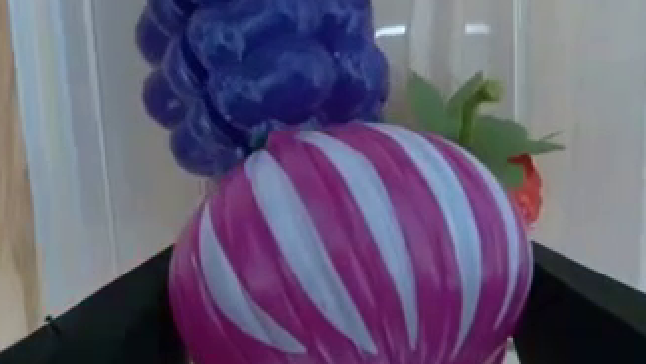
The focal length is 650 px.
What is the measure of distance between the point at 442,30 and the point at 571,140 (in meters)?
0.04

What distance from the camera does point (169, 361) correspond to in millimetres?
87

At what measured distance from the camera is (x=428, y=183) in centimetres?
7.9

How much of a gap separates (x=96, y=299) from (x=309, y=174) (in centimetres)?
3.2

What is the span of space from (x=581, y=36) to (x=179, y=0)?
10.1cm

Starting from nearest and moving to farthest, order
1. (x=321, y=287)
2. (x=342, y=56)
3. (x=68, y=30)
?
(x=321, y=287), (x=342, y=56), (x=68, y=30)

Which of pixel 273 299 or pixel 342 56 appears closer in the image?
pixel 273 299

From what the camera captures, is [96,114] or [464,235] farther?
[96,114]

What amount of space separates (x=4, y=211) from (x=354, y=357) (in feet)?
0.40

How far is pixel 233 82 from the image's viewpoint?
105 mm

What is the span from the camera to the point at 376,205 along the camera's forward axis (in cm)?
7.6

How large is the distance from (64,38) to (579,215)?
0.14 m

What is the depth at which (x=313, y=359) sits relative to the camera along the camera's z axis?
2.87 inches

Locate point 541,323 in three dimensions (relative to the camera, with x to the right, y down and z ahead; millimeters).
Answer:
(31, 20, 94)

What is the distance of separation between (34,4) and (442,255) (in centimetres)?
12.4

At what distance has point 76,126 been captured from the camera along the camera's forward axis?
157 mm

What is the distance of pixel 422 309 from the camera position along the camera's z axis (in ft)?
0.24

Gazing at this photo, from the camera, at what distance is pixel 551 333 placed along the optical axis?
91 millimetres

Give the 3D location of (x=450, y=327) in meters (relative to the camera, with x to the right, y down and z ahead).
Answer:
(0.014, 0.017, 0.075)

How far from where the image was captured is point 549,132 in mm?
164

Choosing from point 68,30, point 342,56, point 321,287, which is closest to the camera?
point 321,287

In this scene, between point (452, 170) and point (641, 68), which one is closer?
point (452, 170)

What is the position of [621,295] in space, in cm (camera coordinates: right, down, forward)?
(3.8, 1.4, 8.5)
